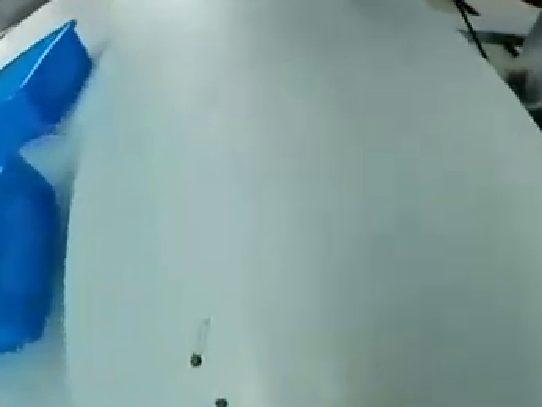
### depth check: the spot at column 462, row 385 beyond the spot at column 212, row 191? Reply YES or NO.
NO

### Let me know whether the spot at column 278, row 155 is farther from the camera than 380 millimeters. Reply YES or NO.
NO

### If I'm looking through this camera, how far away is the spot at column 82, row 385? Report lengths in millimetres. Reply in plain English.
In camera coordinates, the spot at column 82, row 385 has a depth of 130 millimeters.

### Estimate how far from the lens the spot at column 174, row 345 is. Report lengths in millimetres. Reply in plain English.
The camera depth at the spot at column 174, row 345 is 133 millimeters.

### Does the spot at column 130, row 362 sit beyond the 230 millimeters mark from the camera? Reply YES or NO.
NO

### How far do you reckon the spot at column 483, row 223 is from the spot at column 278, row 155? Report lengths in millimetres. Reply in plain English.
The segment joining the spot at column 483, row 223 and the spot at column 278, row 155 has a length of 109 millimeters.

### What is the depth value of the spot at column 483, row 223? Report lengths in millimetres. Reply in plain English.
The camera depth at the spot at column 483, row 223 is 137 millimeters.

